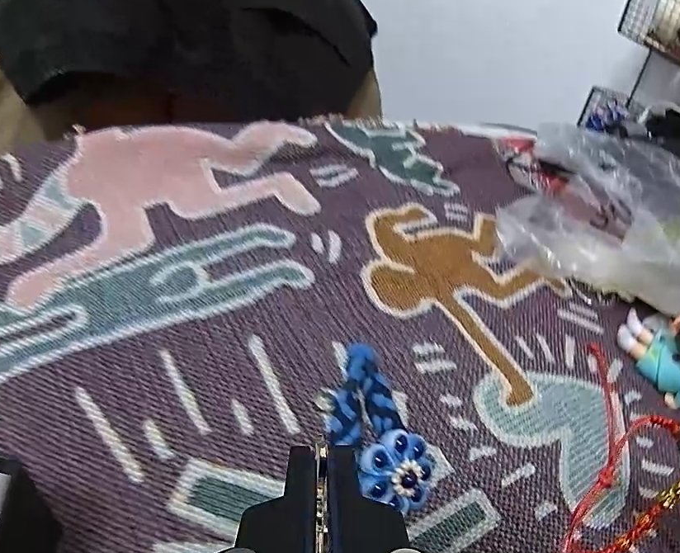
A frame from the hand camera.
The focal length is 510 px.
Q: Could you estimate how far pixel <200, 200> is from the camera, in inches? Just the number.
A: 14.4
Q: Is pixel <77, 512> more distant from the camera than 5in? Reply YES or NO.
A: YES.
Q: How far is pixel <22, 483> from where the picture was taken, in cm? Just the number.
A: 13.2
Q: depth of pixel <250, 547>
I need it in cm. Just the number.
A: 8.0
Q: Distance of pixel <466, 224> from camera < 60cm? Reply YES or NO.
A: YES.
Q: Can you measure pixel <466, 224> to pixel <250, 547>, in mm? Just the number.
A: 367
